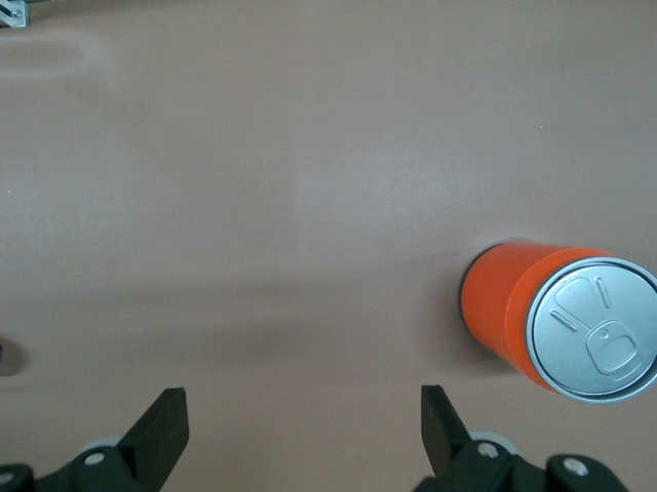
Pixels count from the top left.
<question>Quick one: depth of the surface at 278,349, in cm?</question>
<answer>64.8 cm.</answer>
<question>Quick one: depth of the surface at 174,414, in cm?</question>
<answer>13.8 cm.</answer>
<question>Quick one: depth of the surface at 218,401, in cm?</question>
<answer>65.5 cm.</answer>
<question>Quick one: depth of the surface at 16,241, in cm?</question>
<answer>63.9 cm.</answer>
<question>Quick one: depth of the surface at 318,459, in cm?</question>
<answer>65.9 cm.</answer>
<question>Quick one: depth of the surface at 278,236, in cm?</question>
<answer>63.4 cm.</answer>
